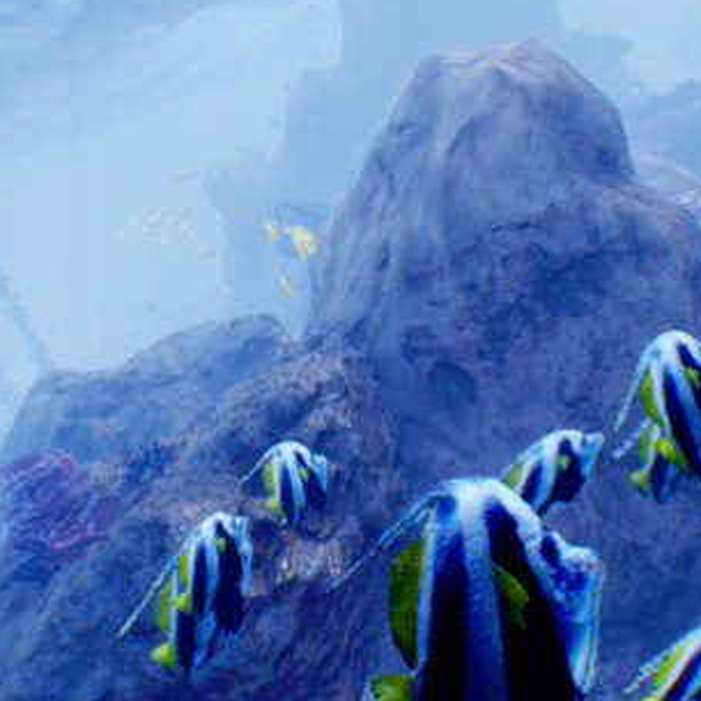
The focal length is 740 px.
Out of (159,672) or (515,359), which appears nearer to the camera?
(159,672)

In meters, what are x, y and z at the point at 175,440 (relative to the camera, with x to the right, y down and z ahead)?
(-1.76, 0.86, 7.36)

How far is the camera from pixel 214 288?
141 ft

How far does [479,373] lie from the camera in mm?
6760

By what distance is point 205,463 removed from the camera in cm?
581

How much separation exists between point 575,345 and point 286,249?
17576mm

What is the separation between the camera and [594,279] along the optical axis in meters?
6.58

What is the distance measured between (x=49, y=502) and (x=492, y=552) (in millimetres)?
6506

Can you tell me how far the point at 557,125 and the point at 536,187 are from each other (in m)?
0.83

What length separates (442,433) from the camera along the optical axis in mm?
6926

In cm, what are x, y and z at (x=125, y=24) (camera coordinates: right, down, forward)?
(-878, -1272, 2697)

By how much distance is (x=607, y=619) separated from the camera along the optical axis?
6738 mm

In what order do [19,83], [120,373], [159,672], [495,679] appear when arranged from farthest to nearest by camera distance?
[19,83]
[120,373]
[159,672]
[495,679]

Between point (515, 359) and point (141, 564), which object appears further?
point (515, 359)

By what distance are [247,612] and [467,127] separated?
4.65 meters

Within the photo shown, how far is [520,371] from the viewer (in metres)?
6.62

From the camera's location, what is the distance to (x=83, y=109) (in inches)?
1551

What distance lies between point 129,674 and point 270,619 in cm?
101

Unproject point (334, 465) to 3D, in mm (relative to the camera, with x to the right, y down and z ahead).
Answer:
(-135, 818, 5516)

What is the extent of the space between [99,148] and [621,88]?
42.7 m

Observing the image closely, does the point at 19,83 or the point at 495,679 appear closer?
the point at 495,679

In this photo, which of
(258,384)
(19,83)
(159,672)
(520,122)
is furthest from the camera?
(19,83)

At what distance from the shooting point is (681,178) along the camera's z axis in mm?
13296
